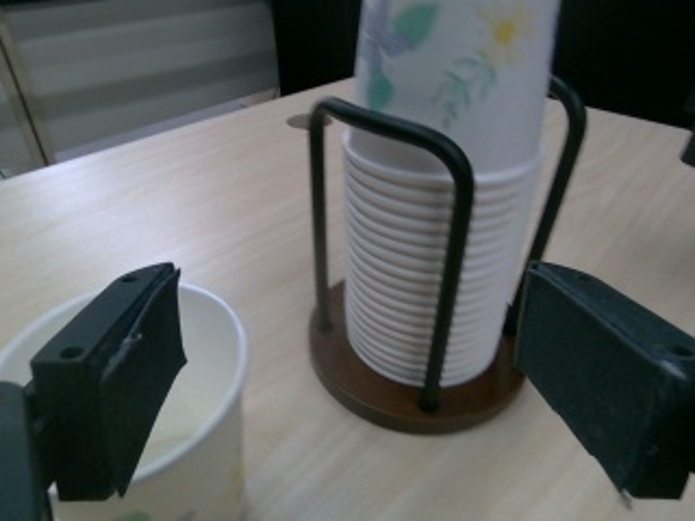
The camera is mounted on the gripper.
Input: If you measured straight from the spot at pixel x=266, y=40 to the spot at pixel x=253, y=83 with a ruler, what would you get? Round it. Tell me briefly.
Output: Roughly 0.17 m in a straight line.
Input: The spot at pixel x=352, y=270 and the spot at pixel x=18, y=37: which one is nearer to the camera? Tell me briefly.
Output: That would be the spot at pixel x=352, y=270.
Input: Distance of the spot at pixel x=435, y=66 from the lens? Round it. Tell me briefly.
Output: 0.14 m.
